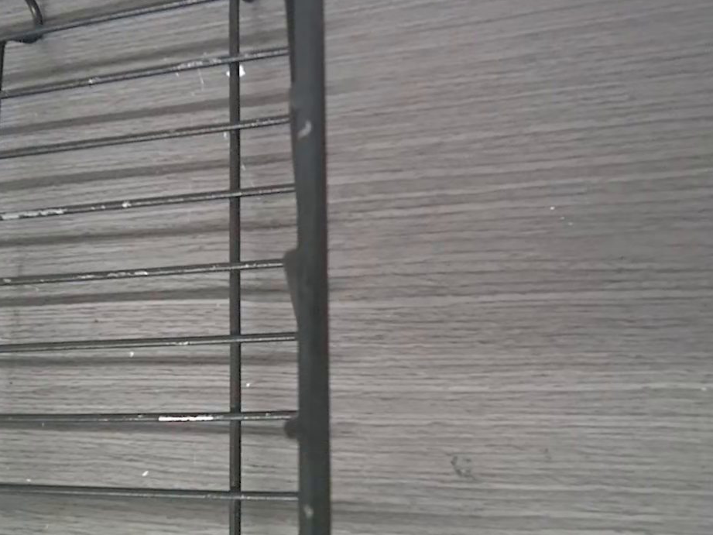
lens-to-pixel (642, 361) distance: 18.4 cm
pixel (541, 207) depth from viewpoint: 20.1 cm
pixel (642, 361) → pixel (541, 207) length: 6.1 cm
